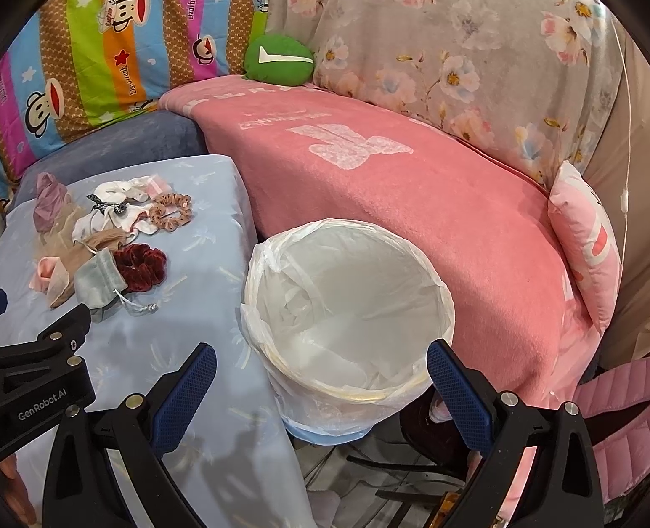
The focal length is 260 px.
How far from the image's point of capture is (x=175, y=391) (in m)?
0.069

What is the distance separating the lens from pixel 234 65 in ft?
3.115

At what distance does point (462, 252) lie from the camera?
0.338 metres

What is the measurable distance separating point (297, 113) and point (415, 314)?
2.053ft

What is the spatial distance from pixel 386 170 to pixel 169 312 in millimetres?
428

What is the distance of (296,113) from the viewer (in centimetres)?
65.1

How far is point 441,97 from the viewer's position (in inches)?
29.06

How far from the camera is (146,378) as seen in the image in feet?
0.611

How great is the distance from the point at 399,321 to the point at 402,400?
190 millimetres

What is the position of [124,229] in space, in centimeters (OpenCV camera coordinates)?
(-28.5, -5.2, 28.9)

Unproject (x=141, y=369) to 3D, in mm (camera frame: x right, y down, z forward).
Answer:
(-177, 100, 190)

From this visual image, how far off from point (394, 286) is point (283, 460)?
0.292m

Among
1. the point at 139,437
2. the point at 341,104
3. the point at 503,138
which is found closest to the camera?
the point at 139,437

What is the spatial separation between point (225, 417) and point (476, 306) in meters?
0.330

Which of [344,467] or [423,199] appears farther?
[344,467]

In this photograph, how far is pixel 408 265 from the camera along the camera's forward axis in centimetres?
35.8

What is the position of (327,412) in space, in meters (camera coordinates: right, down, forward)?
(0.002, 0.141, 0.219)

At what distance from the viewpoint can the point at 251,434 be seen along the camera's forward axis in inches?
7.00

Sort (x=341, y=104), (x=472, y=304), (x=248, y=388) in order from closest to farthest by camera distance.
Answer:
1. (x=248, y=388)
2. (x=472, y=304)
3. (x=341, y=104)

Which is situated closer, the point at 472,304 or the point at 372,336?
the point at 472,304

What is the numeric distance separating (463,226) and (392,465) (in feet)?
2.403

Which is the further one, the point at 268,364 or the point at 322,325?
the point at 322,325

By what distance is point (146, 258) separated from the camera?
0.256m
